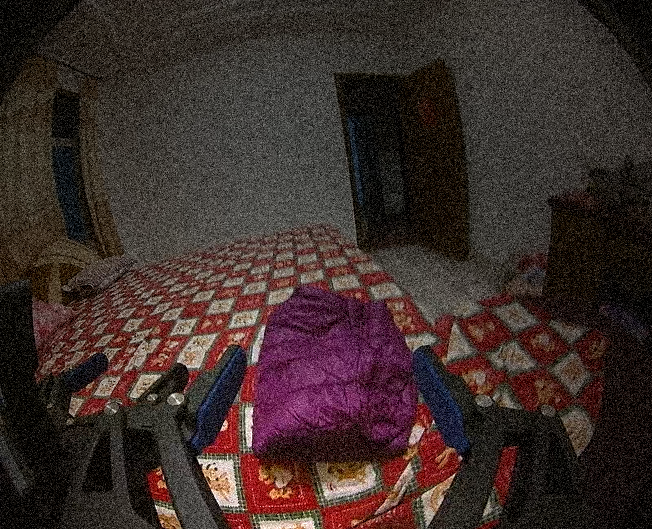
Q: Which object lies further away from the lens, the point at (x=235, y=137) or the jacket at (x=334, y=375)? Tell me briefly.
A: The point at (x=235, y=137) is further away.
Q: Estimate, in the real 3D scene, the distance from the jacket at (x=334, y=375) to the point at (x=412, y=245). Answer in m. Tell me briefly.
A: My estimate is 2.71 metres.
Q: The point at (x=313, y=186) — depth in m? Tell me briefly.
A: 2.31 metres, roughly.
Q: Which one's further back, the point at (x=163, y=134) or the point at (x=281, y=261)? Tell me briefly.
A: The point at (x=163, y=134) lies farther out.
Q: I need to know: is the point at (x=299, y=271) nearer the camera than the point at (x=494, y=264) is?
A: Yes
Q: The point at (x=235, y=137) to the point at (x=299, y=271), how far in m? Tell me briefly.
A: Around 1.87 metres, point to point.
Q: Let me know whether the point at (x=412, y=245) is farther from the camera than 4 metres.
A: No
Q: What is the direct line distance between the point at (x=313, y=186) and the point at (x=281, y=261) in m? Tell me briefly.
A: Close to 1.56 metres.
